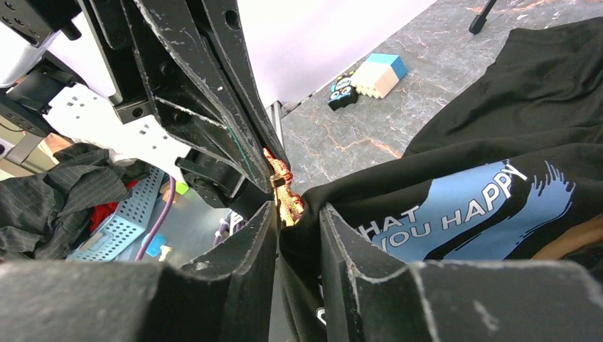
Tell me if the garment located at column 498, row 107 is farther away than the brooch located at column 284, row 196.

yes

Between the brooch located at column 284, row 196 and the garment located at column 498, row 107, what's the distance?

292 mm

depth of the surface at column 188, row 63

133 mm

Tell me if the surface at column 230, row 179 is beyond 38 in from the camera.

no

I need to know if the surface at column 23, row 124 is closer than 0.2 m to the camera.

no

